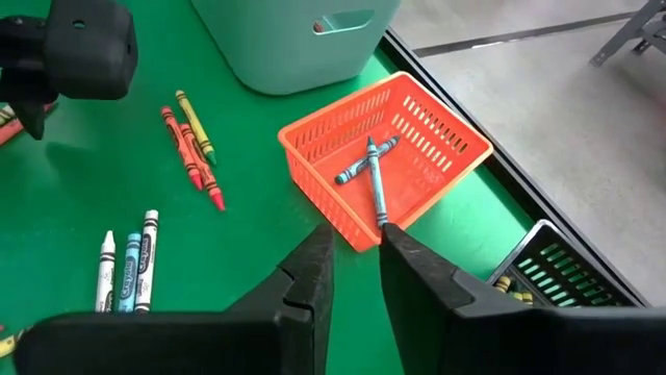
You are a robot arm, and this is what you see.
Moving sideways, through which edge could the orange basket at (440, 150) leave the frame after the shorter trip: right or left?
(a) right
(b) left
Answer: a
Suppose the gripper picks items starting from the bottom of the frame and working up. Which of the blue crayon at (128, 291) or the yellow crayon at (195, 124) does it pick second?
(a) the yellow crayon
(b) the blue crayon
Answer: a
